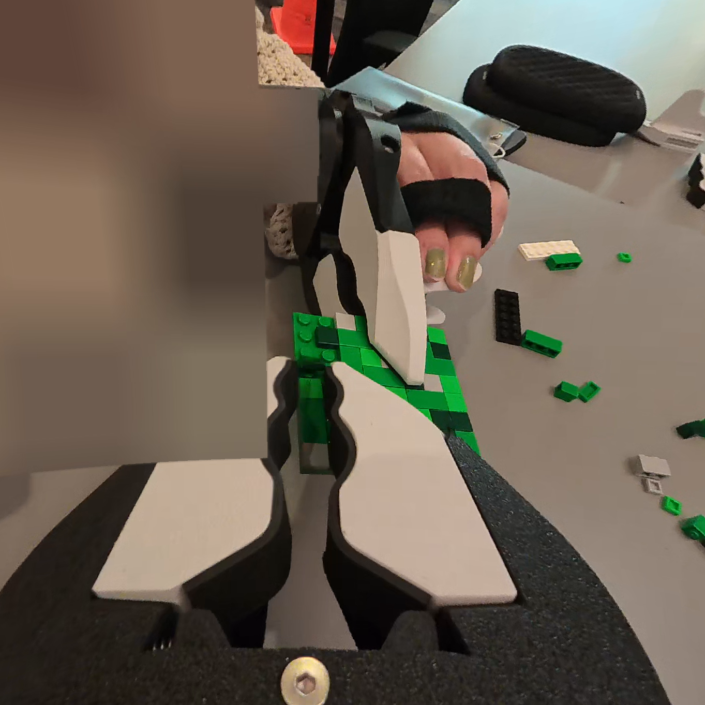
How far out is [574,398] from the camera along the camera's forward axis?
0.895ft

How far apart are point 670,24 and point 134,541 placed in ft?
3.923

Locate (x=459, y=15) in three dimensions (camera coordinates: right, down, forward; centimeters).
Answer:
(16.3, -53.2, 75.4)

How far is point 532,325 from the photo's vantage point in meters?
0.314

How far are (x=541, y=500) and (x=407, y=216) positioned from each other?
0.170 meters

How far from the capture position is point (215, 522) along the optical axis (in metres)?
0.068

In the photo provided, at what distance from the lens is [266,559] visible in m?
0.065

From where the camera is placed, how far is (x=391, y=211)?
0.535 ft

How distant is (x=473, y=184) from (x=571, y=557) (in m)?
0.152

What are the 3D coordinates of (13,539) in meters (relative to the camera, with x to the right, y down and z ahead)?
(-0.157, 0.086, 0.168)

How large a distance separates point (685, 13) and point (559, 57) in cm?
59.0

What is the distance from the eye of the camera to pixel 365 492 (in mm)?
78

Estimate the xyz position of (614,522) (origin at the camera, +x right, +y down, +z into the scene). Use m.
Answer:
(0.140, 0.094, 0.233)

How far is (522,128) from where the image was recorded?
0.551 meters

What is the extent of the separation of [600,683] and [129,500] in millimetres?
77

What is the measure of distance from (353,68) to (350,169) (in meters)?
0.993

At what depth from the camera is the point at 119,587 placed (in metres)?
0.056

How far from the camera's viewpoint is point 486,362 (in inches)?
11.25
